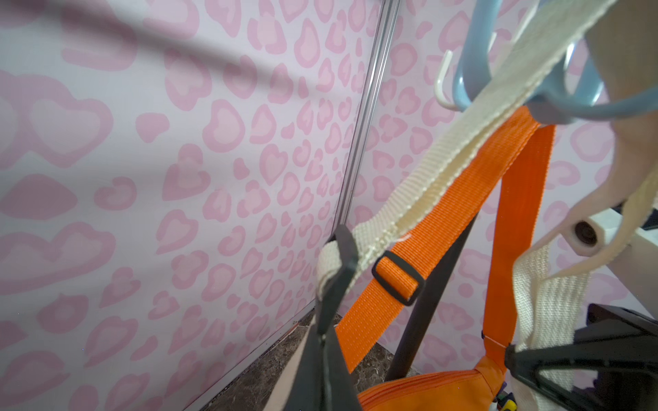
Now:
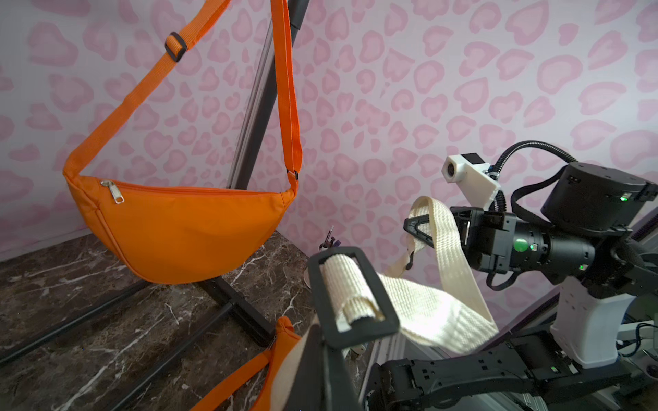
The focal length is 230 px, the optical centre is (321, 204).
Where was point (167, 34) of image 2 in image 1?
[272, 174]
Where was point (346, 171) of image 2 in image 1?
[477, 270]
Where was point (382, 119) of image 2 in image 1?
hidden
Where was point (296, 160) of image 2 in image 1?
[503, 337]
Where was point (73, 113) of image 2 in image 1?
[190, 286]
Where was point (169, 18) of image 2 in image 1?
[274, 158]
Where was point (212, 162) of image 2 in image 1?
[306, 278]
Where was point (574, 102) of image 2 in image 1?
out of view
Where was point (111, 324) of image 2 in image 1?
out of view
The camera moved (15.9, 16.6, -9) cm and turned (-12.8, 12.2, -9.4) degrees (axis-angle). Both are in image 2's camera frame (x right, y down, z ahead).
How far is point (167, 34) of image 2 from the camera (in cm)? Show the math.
Match in image 1: (272, 174)
Lens distortion: small, but non-square pixels can throw off triangulation
Depth ≈ 49.3 cm
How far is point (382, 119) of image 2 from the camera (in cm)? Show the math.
Match in image 1: hidden, so can't triangulate
Depth ≈ 65.3 cm
